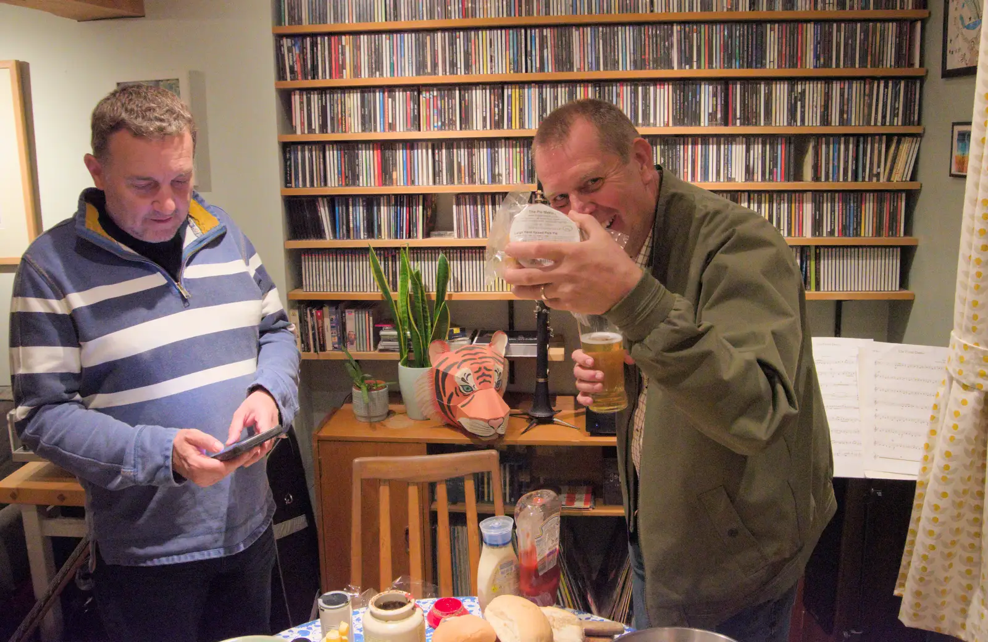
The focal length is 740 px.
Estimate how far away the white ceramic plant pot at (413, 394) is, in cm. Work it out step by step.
Endpoints: (413, 367), (412, 419)
True size ≈ 21.1 cm
Size in the image = √((413 − 412)² + (419 − 367)²) = 52 px
Depth = focal length × true size / size in the image = 740 × 21.1 / 52 = 300.3 cm
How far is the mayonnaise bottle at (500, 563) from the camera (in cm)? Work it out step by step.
Endpoints: (484, 519), (484, 611)
True size ≈ 16.0 cm
Size in the image = 611 − 519 = 92 px
Depth = focal length × true size / size in the image = 740 × 16.0 / 92 = 128.7 cm
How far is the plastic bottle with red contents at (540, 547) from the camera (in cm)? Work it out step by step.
Endpoints: (540, 489), (538, 606)
True size ≈ 20.4 cm
Size in the image = √((540 − 538)² + (606 − 489)²) = 117 px
Depth = focal length × true size / size in the image = 740 × 20.4 / 117 = 129.0 cm
